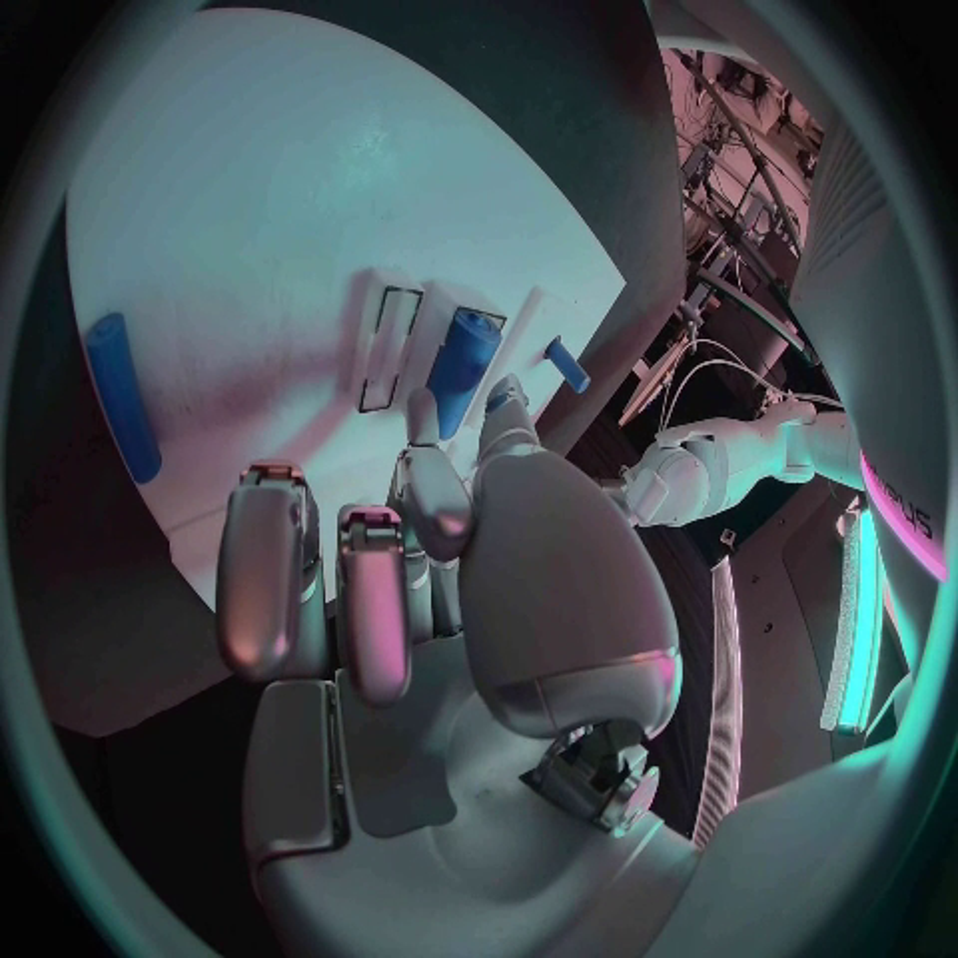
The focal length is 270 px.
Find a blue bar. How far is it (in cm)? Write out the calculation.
Position in the image: (462, 358)
Endpoints: (433, 362), (479, 381)
Size in pixels = √((479 - 433)² + (381 - 362)²) = 50 px
Real size ≈ 2.5 cm
Distance = focal length × real size / size in pixels = 270 × 2.5 / 50 = 13.5 cm
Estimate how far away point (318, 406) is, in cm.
11.7
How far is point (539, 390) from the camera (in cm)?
28.2
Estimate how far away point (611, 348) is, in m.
0.386
